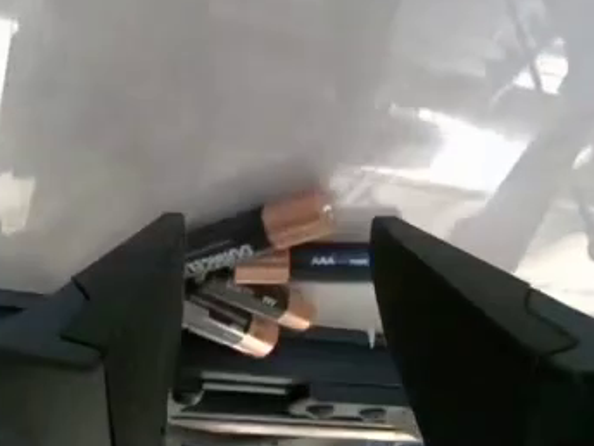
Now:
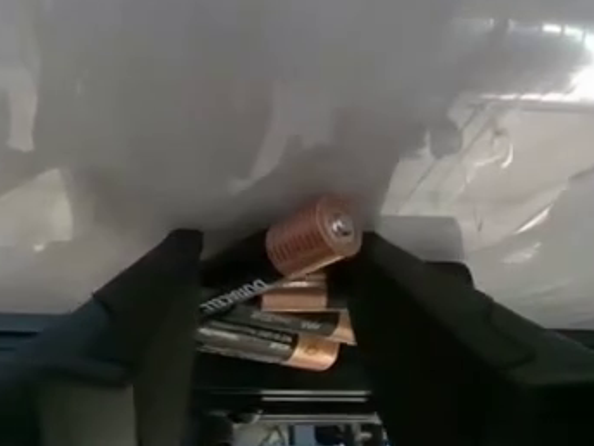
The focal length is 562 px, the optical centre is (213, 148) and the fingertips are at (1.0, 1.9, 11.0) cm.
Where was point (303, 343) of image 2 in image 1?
[254, 325]
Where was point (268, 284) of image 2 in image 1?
[254, 251]
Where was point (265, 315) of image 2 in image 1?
[235, 288]
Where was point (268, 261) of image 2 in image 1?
[262, 232]
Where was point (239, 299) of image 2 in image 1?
[221, 265]
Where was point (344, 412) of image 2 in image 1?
[263, 411]
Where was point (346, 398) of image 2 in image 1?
[270, 388]
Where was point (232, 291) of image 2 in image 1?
[217, 254]
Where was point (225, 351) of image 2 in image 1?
[194, 329]
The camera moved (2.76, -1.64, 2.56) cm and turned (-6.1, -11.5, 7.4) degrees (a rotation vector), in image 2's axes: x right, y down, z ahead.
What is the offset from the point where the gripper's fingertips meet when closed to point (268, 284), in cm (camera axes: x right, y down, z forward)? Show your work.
Match in image 1: (254, 251)
Lens distortion: small
Without the rotation = (254, 251) rotated by (6.1, 11.5, -7.4) degrees = (379, 179)
Shift in x = 379 − 268 = 111 px
Pixels from centre = 379 − 213 = 166 px
Depth = (focal length × move right − pixels from centre × move ahead) / shift = (562 × 2.76 − 166 × 2.56) / 111 = (1551.12 − 424.96) / 111 = 1126.16 / 111 = 10.1 cm
Right of the camera = (x − centre x) × depth / focal length = (268 − 213) × 10.1 / 562 = 1.0 cm
Down from the camera = (y − centre y) × depth / focal length = (284 − 148) × 10.1 / 562 = 2.4 cm
From the fingertips = (right, down, depth) − fingertips = (1.0, 2.4, 10.1) − (1.0, 1.9, 11.0) = (0.0, 0.5, -0.9) cm
Would closing now pinch that exact spot? yes
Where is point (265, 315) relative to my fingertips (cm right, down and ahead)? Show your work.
Match in image 1: (235, 288)
Lens distortion: small
Without the rotation = (235, 288) rotated by (6.1, 11.5, -7.4) degrees = (363, 218)
Shift in x = 363 − 265 = 98 px
Pixels from centre = 363 − 213 = 150 px
Depth = (focal length × move right − pixels from centre × move ahead) / shift = (562 × 2.76 − 150 × 2.56) / 98 = (1551.12 − 384) / 98 = 1167.12 / 98 = 11.9 cm
Right of the camera = (x − centre x) × depth / focal length = (265 − 213) × 11.9 / 562 = 1.1 cm
Down from the camera = (y − centre y) × depth / focal length = (315 − 148) × 11.9 / 562 = 3.5 cm
From the fingertips = (right, down, depth) − fingertips = (1.1, 3.5, 11.9) − (1.0, 1.9, 11.0) = (0.1, 1.6, 0.9) cm
Would closing now pinch that exact spot? no
